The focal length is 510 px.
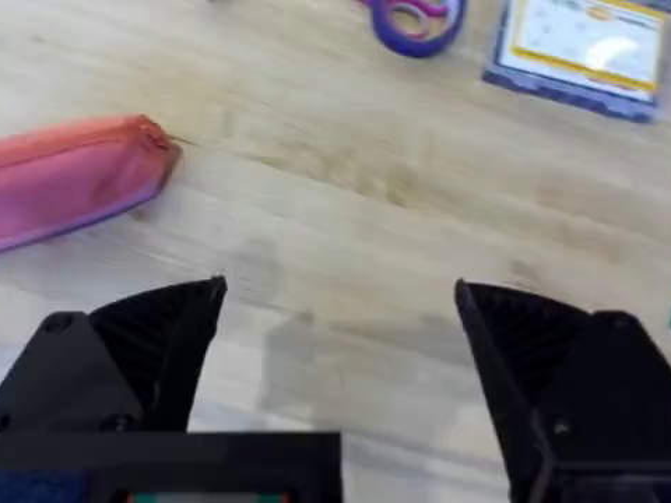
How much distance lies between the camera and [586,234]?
525 millimetres

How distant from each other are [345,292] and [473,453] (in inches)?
7.55

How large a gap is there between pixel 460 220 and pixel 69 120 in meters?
0.397

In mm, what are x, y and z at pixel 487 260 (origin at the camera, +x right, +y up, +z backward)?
(151, -9, -511)

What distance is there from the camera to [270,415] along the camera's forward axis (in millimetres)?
471

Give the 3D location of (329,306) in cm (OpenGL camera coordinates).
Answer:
(-0.6, -5.3, -49.1)

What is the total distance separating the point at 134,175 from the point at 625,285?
1.593 feet

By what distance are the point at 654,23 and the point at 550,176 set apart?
7.45 inches

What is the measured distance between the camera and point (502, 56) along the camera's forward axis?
1.657ft

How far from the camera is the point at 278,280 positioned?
49.0 centimetres

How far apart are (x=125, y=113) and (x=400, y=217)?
29.0 cm

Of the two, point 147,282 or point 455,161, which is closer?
point 147,282

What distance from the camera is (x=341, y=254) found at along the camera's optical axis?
0.499m

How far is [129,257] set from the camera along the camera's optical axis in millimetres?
481

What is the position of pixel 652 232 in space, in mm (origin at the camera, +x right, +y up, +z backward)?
(328, 20, -531)

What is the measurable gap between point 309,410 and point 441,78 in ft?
1.181

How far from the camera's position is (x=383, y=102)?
0.526 m

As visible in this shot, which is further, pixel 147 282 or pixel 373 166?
pixel 373 166

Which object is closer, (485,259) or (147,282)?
(147,282)

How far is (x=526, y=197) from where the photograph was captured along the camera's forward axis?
0.525 metres

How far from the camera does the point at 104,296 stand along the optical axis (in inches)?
18.66
